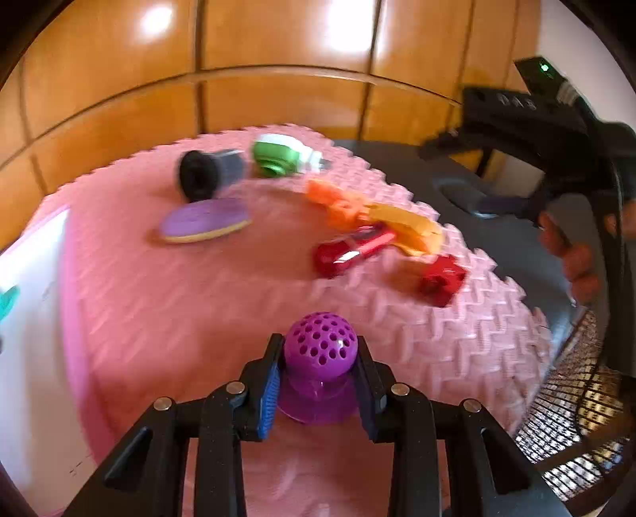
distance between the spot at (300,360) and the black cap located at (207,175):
184 mm.
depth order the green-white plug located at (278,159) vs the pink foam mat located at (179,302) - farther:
The green-white plug.
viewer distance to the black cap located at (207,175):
191 mm.
